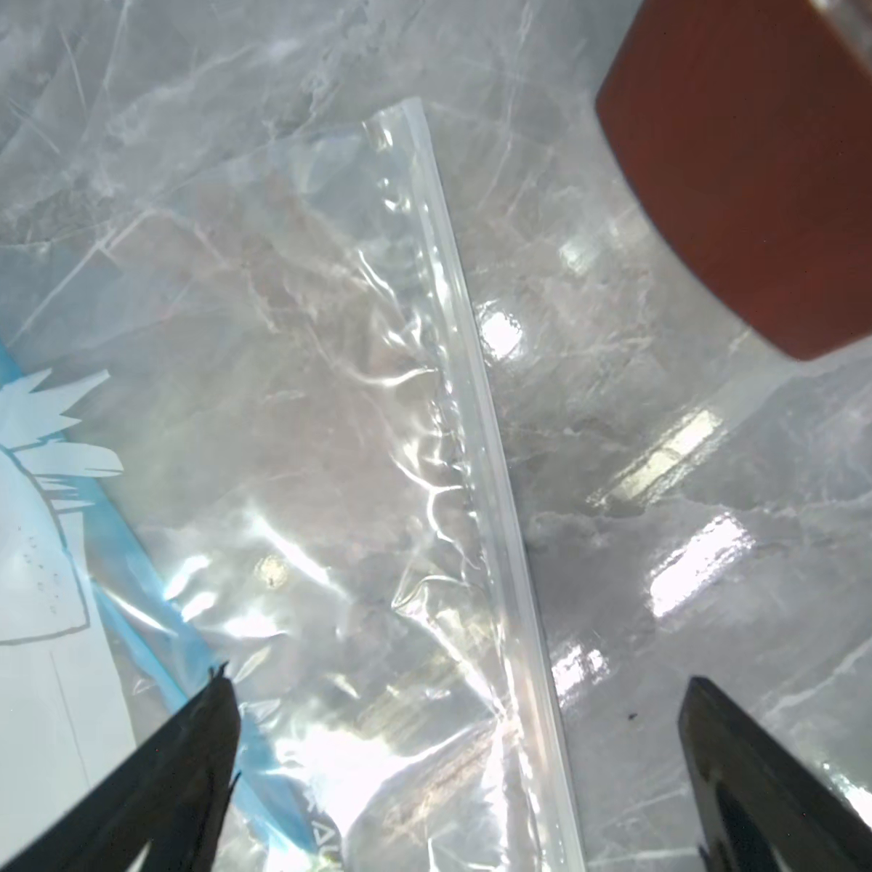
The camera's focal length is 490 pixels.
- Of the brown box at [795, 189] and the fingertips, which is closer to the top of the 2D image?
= The brown box at [795, 189]
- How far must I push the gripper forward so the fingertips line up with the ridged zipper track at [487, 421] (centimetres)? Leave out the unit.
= 7.4
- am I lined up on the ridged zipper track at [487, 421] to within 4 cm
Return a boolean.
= True
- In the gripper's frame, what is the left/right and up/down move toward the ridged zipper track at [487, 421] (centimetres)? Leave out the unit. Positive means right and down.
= 0.7, -2.1
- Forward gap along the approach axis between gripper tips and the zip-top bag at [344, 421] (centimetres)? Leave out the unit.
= 8.0
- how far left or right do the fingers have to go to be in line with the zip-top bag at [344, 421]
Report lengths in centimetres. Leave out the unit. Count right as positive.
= -3.9
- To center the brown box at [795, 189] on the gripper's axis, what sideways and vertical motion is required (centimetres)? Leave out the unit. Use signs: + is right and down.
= 6.6, -8.4
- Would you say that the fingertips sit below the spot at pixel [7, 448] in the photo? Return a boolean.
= True
